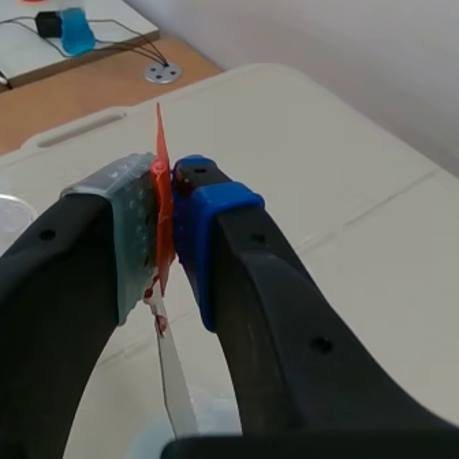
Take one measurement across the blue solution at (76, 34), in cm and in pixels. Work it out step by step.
Actual size ≈ 8.6 cm
Endpoints: (71, 9), (80, 52)
Apparent size = √((80 - 71)² + (52 - 9)²) = 44 px
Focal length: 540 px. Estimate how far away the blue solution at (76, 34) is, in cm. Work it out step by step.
Distance from the camera = focal length × actual size / apparent size = 540 × 8.6 / 44 = 105.5 cm
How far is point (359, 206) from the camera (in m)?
0.499
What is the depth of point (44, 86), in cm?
103.2
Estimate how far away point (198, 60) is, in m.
1.094
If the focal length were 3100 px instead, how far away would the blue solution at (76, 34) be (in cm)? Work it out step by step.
Distance from the camera = focal length × actual size / apparent size = 3100 × 8.6 / 44 = 605.9 cm
